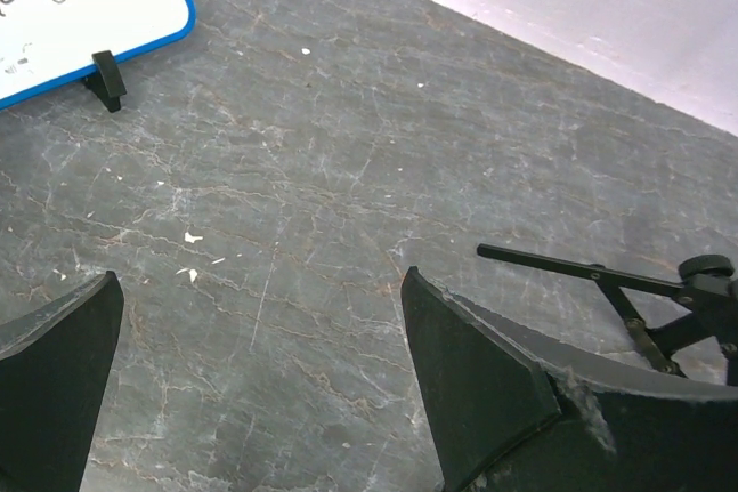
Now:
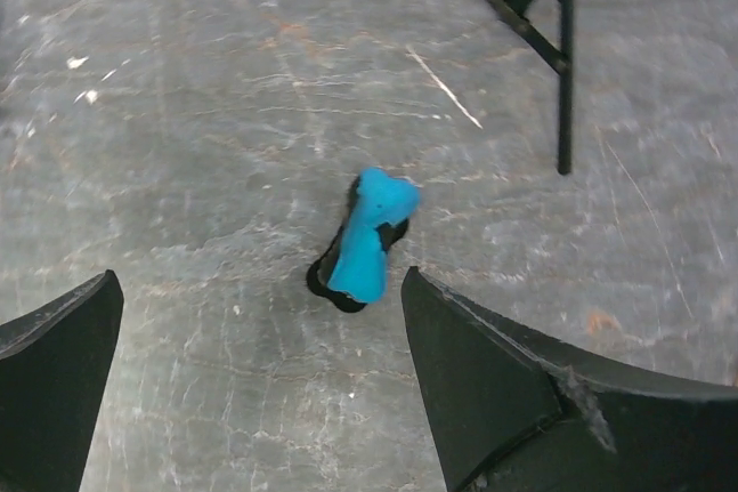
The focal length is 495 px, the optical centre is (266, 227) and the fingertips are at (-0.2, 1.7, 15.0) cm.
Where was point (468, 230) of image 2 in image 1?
out of view
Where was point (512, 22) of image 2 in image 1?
[654, 358]
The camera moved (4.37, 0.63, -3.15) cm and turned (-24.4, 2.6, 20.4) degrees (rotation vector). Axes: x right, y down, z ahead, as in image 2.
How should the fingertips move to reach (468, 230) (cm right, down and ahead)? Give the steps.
Same point in image 1: out of view, so can't triangulate
Depth by eye ≈ 29.3 cm
Right of the camera = (x - centre x) × depth / focal length = (468 - 266) × 29.3 / 495 = 12.0 cm
Down from the camera = (y - centre y) × depth / focal length = (230 - 227) × 29.3 / 495 = 0.2 cm
From the fingertips = (right, down, depth) - fingertips = (12.0, 0.2, 29.3) - (-0.2, 1.7, 15.0) = (12.2, -1.5, 14.3) cm
Between the fingers? no
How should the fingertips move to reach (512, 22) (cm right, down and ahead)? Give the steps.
Same point in image 1: (654, 358)
Lens distortion: small
Corrected for the turn = (654, 358) rotated by (24.4, -2.6, -20.4) degrees = (616, 6)
Parallax in x = 616 - 512 = 104 px
Pixels from centre = 616 - 266 = 350 px
Depth = (focal length × move right - pixels from centre × move ahead) / parallax = (495 × 4.37 - 350 × (-3.15)) / 104 = (2163.15 - (-1102.5)) / 104 = 3265.65 / 104 = 31.4 cm
Right of the camera ≈ 15.8 cm
Down from the camera ≈ -13.1 cm
From the fingertips = (right, down, depth) - fingertips = (15.8, -13.1, 31.4) - (-0.2, 1.7, 15.0) = (16.0, -14.8, 16.4) cm
Between the fingers? no
